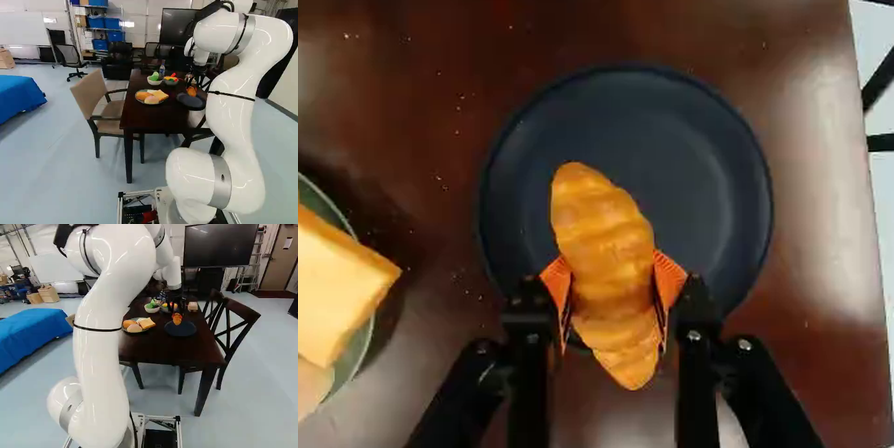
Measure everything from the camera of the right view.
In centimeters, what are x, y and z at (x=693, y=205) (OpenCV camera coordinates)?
(9.0, -1.8, 28.0)

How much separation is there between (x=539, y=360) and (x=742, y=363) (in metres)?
0.076

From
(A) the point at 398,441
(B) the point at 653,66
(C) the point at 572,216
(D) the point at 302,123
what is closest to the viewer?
(C) the point at 572,216

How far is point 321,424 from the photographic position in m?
0.322

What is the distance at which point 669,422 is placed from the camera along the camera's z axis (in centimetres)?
32.4

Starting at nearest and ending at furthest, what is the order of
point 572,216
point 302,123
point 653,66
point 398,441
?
point 572,216 → point 653,66 → point 302,123 → point 398,441

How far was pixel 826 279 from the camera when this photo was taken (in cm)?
29.7

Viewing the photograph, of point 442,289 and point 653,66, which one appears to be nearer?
point 653,66

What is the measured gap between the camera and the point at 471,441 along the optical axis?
0.109 metres

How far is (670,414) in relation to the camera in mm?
322

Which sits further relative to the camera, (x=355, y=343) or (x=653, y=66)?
(x=355, y=343)

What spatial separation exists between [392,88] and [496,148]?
0.103m

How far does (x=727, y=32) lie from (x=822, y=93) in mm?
104

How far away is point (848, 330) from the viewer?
30.6 centimetres

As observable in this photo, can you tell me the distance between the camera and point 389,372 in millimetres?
313

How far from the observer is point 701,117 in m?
0.260

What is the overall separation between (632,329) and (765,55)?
0.845 feet

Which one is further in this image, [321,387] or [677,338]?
[321,387]

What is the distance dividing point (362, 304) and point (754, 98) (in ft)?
1.221

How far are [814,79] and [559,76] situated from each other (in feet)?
0.745

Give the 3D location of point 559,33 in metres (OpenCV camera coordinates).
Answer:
(-0.031, -0.160, 0.258)

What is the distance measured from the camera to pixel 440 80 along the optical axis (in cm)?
26.5

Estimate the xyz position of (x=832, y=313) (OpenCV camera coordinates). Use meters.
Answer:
(0.240, 0.091, 0.303)
